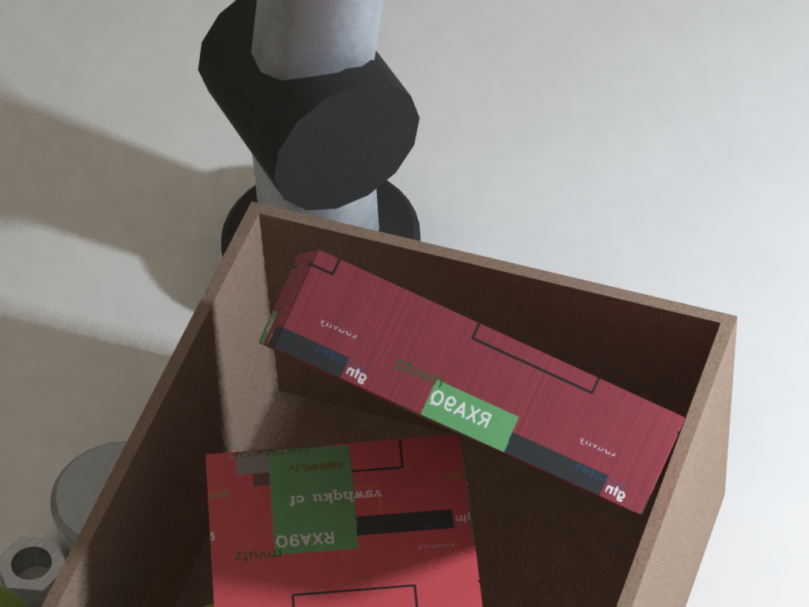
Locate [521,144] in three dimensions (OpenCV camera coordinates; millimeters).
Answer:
(80, -109, 2026)

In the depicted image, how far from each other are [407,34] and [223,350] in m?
0.423

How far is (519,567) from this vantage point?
1791 mm

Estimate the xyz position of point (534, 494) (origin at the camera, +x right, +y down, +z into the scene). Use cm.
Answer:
(8.0, 11.8, 182.6)

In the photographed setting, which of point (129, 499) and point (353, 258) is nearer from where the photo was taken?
point (129, 499)

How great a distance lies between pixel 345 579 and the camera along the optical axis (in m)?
1.600

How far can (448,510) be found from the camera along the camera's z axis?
1.625m

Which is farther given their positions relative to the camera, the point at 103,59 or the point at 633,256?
the point at 103,59

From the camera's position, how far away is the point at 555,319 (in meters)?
1.741

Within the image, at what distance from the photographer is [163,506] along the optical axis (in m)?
1.716

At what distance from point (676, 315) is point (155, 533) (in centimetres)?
32.7

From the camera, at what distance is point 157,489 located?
1.699m

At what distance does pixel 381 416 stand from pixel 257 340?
0.341 feet

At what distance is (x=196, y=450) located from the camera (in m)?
1.752

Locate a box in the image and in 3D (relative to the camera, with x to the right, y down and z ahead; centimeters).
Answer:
[472, 379], at (3.5, 3.9, 152.2)

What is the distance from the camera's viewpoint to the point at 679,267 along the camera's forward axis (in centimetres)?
194.7

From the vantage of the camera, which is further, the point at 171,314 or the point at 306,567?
the point at 171,314

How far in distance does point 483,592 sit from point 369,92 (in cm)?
30.8
